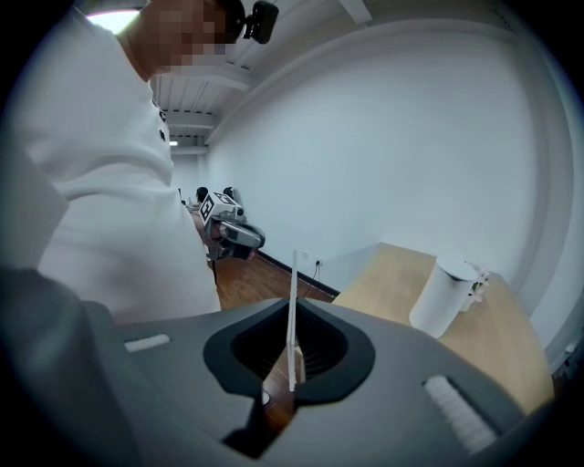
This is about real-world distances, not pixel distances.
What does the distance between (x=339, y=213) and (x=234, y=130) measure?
2542 millimetres

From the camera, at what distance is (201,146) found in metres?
3.373

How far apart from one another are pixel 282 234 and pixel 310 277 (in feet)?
2.183

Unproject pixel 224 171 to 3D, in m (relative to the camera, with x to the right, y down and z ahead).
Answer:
(-1.499, -1.295, 2.715)

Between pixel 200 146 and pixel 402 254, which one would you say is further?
pixel 200 146

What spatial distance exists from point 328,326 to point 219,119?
4132 millimetres

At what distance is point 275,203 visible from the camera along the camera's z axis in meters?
1.801

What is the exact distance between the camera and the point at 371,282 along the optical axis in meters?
0.550

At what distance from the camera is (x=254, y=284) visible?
5.583 ft

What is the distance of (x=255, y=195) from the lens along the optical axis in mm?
2103

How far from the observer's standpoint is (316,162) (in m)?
1.237

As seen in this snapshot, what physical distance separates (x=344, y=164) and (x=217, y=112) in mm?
3721

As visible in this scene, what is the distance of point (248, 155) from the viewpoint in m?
2.008

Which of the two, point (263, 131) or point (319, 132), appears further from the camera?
point (263, 131)

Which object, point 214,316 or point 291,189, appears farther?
point 291,189

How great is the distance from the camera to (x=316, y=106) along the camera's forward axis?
3.466 ft

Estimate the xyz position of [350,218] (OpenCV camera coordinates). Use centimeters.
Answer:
(49.4, -10.6, 112.6)
